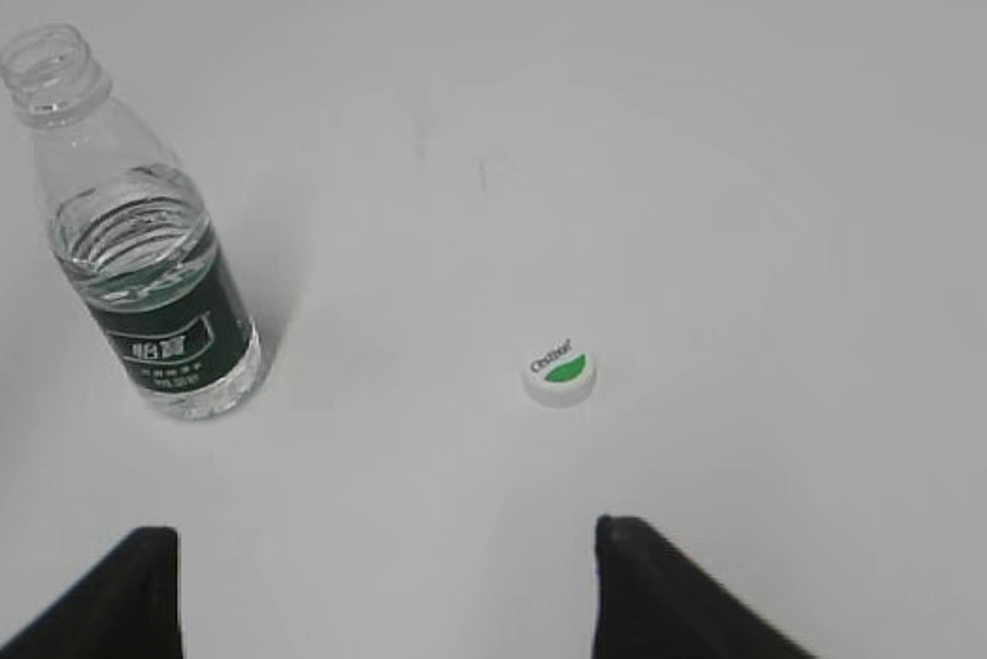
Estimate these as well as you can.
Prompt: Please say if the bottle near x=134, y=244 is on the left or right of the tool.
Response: Left, as far as I can tell.

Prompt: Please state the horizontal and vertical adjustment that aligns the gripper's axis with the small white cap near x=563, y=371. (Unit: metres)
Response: Go 0.08 m right and 0.07 m down.

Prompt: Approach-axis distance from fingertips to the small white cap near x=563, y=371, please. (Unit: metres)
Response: Estimated 0.26 m.

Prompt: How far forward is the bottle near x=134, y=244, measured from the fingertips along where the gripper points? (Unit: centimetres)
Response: Approximately 23 cm.

